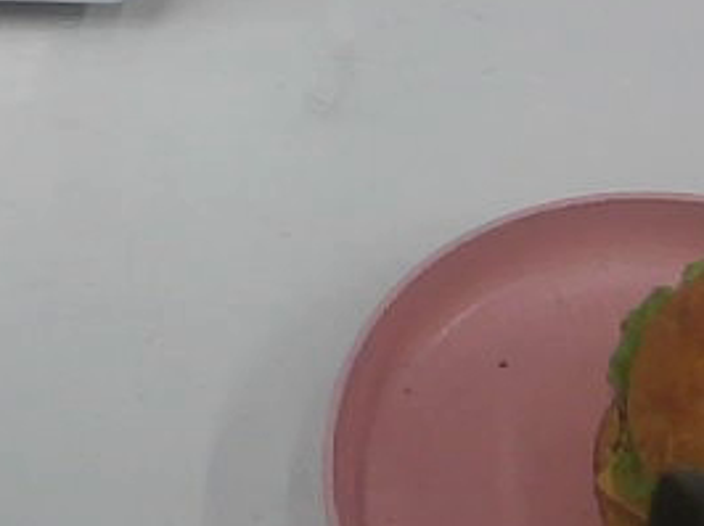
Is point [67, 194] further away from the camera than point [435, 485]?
Yes.
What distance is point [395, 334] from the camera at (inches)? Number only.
16.2
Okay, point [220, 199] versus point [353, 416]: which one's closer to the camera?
point [353, 416]
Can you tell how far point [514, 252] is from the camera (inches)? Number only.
17.1
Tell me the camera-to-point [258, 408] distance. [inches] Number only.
16.6
